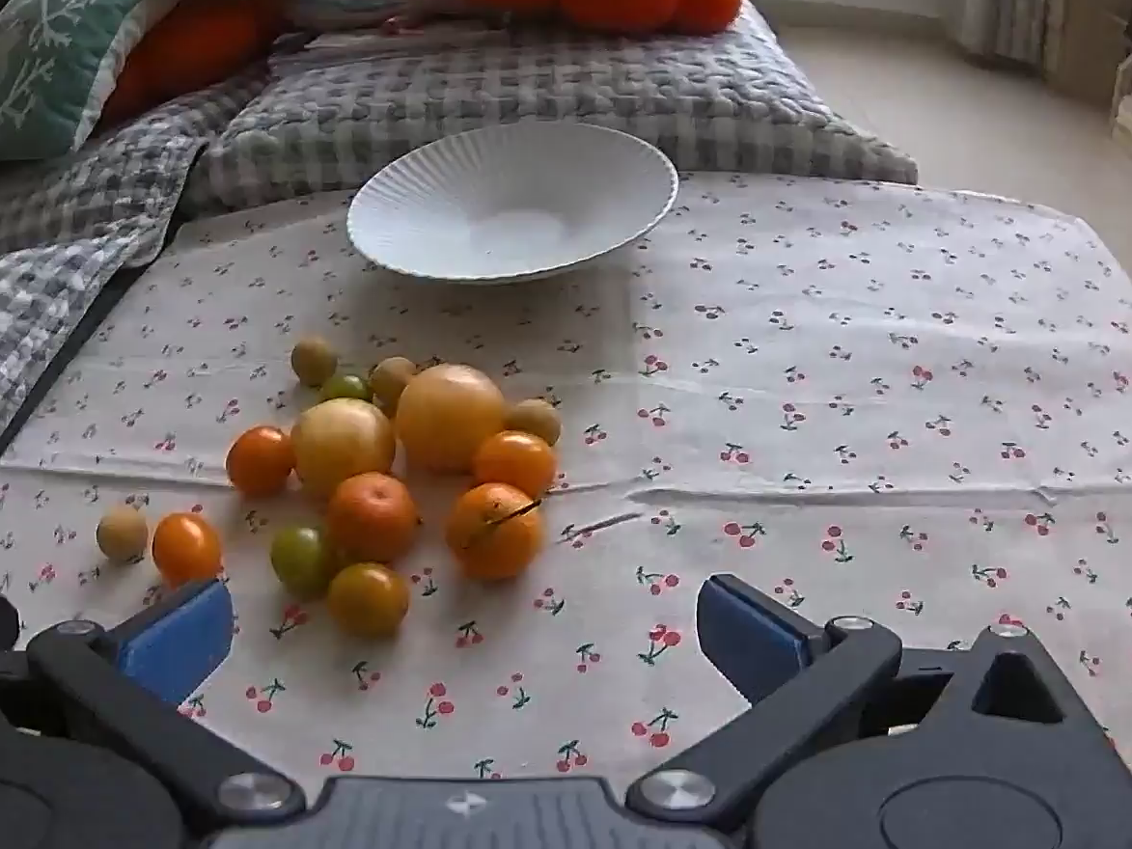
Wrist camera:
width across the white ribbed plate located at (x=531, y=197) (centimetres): 21
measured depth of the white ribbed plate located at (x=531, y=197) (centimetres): 50
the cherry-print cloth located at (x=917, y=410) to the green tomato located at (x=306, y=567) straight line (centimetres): 33
